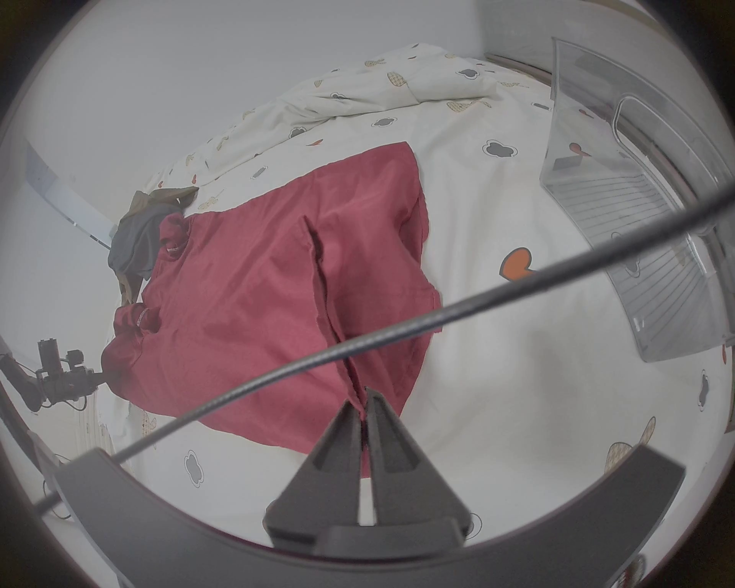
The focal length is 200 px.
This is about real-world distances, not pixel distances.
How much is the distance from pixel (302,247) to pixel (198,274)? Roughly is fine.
Somewhere around 8 inches.

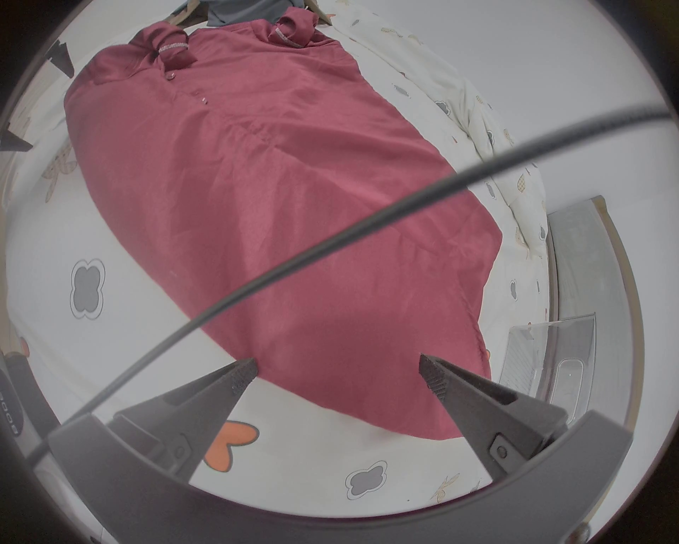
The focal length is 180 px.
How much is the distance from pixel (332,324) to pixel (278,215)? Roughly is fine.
Somewhere around 3 inches.

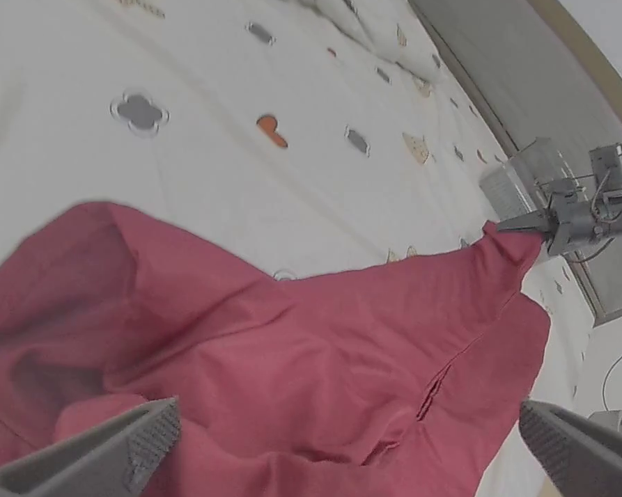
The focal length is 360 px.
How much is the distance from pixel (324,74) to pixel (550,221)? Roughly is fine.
Somewhere around 15 inches.

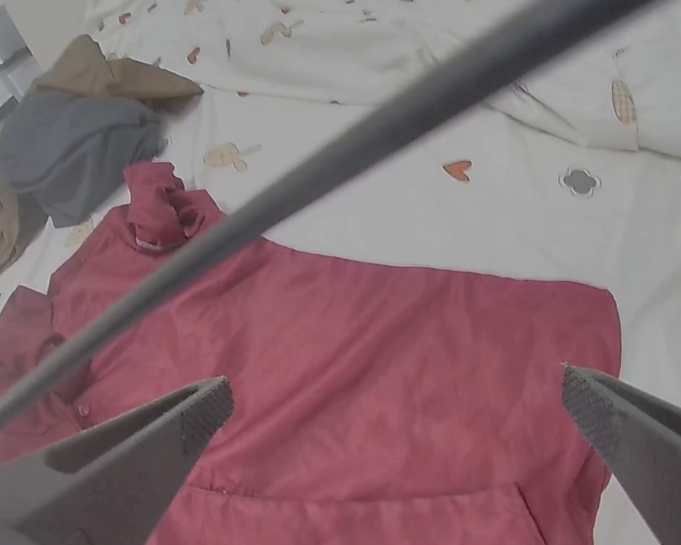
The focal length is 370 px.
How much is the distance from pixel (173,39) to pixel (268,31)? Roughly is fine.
Somewhere around 14 inches.

